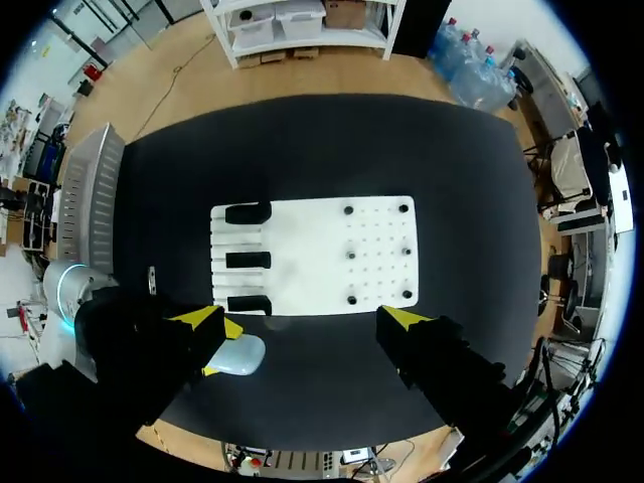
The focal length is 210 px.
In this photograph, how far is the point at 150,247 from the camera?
303 millimetres

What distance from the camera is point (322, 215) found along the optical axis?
0.286 metres

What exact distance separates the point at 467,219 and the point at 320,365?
0.328 metres

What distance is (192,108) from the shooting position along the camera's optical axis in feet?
3.833

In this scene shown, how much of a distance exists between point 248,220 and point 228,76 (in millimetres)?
1558

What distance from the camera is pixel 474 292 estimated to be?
268 millimetres

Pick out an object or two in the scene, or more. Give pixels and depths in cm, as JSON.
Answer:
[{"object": "case", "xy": [239, 354], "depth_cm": 14.0}, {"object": "board", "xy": [311, 252], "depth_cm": 28.3}]

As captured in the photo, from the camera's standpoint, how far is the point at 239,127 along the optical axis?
311mm

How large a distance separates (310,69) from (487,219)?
1.436 m

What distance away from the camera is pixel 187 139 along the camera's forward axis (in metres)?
0.316

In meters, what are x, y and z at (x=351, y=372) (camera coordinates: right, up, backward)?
(0.065, -0.211, -0.272)

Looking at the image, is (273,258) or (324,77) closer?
(273,258)

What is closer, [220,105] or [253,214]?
[253,214]

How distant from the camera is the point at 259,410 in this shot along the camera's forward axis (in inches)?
10.66

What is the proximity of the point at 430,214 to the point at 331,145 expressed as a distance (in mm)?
182

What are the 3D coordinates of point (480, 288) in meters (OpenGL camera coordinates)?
(0.293, -0.092, -0.268)

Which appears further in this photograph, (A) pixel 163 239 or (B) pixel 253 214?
(A) pixel 163 239

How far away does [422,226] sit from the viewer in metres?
0.282
